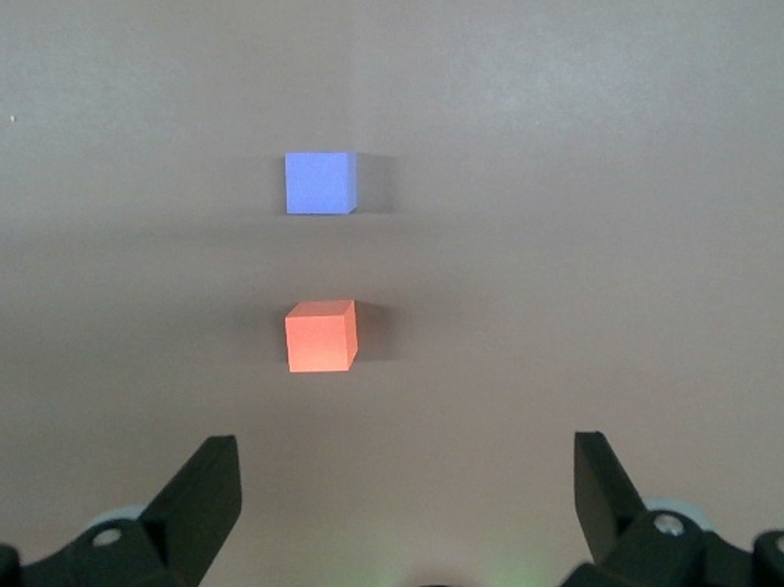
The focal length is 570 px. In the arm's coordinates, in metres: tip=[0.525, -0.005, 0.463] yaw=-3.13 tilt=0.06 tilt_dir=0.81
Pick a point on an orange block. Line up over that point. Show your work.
Orange block: at (321, 325)
Going straight down, the gripper lands at: (448, 224)
Gap right in the image ≈ -0.129 m
Gap up in the image ≈ -0.098 m
Image right, in the arm's axes = (cos(yaw), sin(yaw)) = (cos(-3.13), sin(-3.13)) = (-1.000, -0.012)
Image up, in the arm's axes = (-sin(yaw), cos(yaw)) = (0.012, -1.000)
Move = gap right × image right + gap up × image up = -0.129 × (-1.000, -0.012) + (-0.098) × (0.012, -1.000) = (0.128, 0.100) m
Target = tip + move = (0.525, -0.005) + (0.128, 0.100) = (0.653, 0.095) m
Length of the move = √(0.128² + 0.100²) = 0.162 m
Lined up before moving (within 0.02 m)? 0.162 ≥ 0.02, so no
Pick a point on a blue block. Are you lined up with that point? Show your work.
Blue block: at (318, 178)
Going straight down, the gripper lands at: (448, 224)
Gap right in the image ≈ -0.123 m
Gap up in the image ≈ 0.053 m
Image right, in the arm's axes = (cos(yaw), sin(yaw)) = (cos(-3.13), sin(-3.13)) = (-1.000, -0.012)
Image up, in the arm's axes = (-sin(yaw), cos(yaw)) = (0.012, -1.000)
Move = gap right × image right + gap up × image up = -0.123 × (-1.000, -0.012) + 0.053 × (0.012, -1.000) = (0.124, -0.052) m
Target = tip + move = (0.525, -0.005) + (0.124, -0.052) = (0.649, -0.057) m
Length of the move = √(0.124² + (-0.052)²) = 0.134 m
Lined up (within 0.02 m)? 0.134 ≥ 0.02, so no
